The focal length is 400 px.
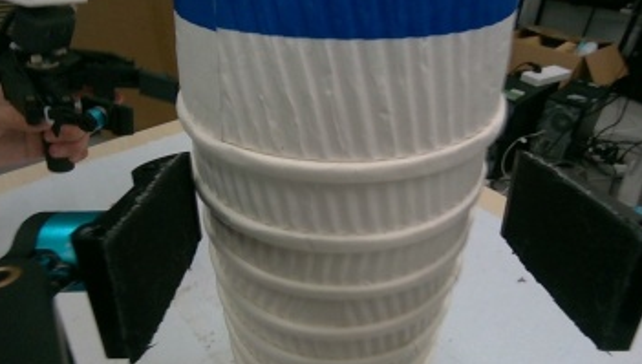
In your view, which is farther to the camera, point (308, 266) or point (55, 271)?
point (308, 266)

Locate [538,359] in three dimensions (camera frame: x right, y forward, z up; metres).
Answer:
(0.191, 0.341, -0.156)

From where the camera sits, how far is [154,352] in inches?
13.47

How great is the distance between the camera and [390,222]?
4.00 inches

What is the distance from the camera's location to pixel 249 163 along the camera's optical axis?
0.095 meters

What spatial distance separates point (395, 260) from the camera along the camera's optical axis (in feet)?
0.359

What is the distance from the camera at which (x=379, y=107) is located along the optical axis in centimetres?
8.7

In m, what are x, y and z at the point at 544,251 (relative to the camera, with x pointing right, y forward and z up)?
(0.052, 0.092, -0.016)

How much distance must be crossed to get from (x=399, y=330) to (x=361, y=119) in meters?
0.075

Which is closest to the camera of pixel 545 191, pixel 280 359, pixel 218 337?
pixel 545 191

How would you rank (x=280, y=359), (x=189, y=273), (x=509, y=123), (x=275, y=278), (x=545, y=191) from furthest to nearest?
(x=509, y=123) > (x=189, y=273) > (x=280, y=359) > (x=275, y=278) > (x=545, y=191)

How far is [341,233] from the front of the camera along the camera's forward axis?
0.334 feet

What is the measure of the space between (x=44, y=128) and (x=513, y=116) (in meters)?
1.562

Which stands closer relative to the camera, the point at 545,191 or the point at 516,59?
the point at 545,191

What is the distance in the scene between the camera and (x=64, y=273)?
0.072 metres

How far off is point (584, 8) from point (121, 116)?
10.987 ft

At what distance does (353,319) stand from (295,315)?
0.71 inches

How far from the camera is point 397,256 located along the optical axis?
0.109 metres

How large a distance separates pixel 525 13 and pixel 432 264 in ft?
11.166

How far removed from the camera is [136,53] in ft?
5.961

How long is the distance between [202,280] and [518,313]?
317 mm

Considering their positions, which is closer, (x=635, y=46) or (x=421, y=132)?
(x=421, y=132)

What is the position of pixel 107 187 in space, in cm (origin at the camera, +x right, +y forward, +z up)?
(-29.3, 54.2, -0.8)
